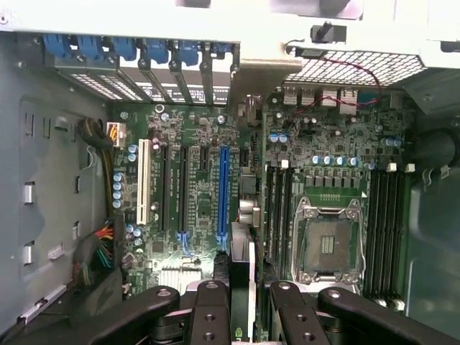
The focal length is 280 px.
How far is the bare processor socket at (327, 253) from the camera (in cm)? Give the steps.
Actual size ≈ 8.1 cm
Opposite edges: (326, 281), (330, 206)
Size in the image = √((330 − 326)² + (281 − 206)²) = 75 px
Distance from the camera = focal length × actual size ÷ size in the image = 280 × 8.1 ÷ 75 = 30.2 cm
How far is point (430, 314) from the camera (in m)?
0.28
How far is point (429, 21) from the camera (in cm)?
32.2
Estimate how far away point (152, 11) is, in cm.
14.4
